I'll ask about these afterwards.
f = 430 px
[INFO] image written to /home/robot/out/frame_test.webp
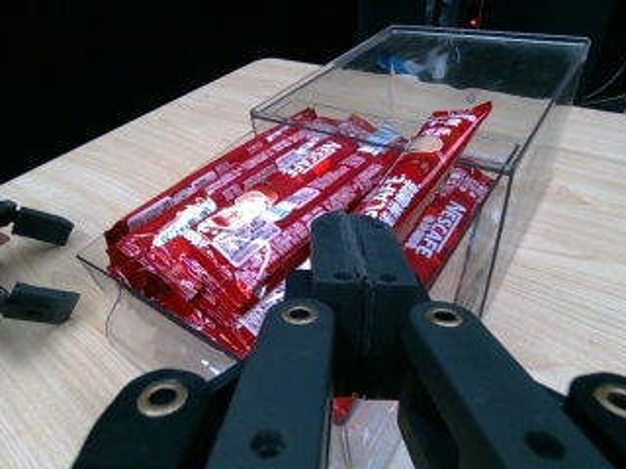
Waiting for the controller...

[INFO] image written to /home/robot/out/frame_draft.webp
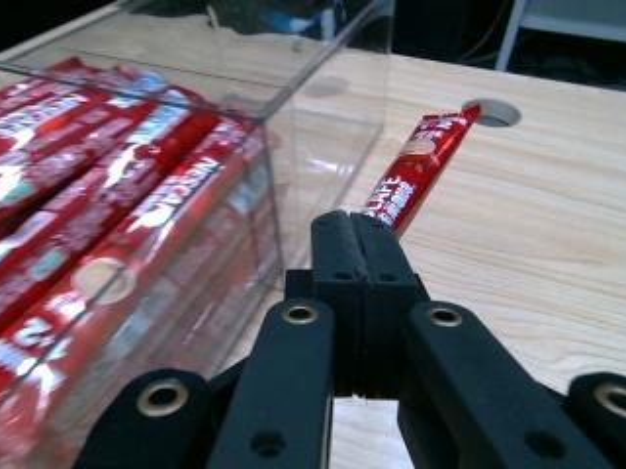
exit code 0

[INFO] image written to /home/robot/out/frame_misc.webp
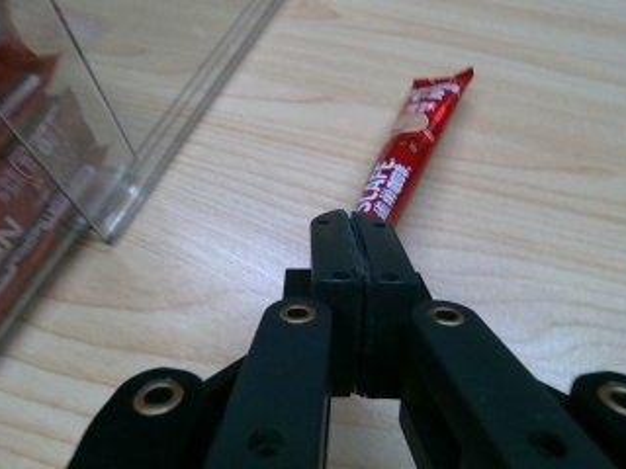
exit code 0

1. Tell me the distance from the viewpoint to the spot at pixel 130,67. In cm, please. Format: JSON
{"estimate_cm": 20.0}
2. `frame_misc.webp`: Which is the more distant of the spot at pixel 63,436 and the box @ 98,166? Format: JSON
{"estimate": "box @ 98,166"}
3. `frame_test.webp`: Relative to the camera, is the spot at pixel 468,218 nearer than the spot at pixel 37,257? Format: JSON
{"estimate": true}
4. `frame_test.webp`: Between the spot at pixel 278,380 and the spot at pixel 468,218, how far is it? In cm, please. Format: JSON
{"estimate_cm": 15.7}
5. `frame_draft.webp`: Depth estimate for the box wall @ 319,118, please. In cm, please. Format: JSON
{"estimate_cm": 21.7}
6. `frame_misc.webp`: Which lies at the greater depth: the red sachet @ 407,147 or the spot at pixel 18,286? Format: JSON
{"estimate": "red sachet @ 407,147"}
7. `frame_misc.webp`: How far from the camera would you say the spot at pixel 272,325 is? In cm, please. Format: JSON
{"estimate_cm": 7.1}
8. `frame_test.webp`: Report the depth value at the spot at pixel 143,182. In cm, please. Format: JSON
{"estimate_cm": 43.0}
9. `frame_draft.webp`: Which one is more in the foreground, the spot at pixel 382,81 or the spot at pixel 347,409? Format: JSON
{"estimate": "spot at pixel 347,409"}
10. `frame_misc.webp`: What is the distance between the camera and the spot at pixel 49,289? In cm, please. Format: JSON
{"estimate_cm": 14.0}
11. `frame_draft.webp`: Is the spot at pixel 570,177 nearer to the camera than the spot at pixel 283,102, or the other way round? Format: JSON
{"estimate": "spot at pixel 283,102"}
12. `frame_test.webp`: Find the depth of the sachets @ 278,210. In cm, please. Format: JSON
{"estimate_cm": 17.9}
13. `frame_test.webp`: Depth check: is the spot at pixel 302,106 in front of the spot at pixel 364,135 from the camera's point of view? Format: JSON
{"estimate": false}
